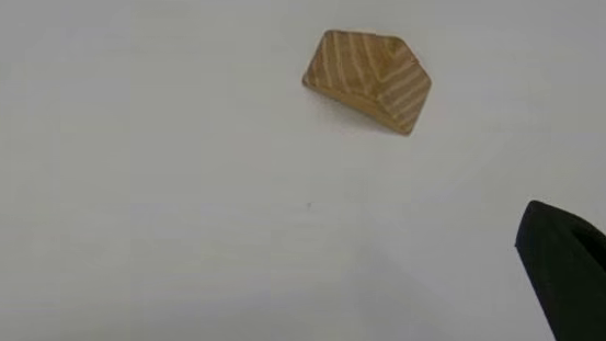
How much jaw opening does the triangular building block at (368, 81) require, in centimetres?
3.1
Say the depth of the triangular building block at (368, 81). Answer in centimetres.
26.6
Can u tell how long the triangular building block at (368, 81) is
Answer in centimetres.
4.8
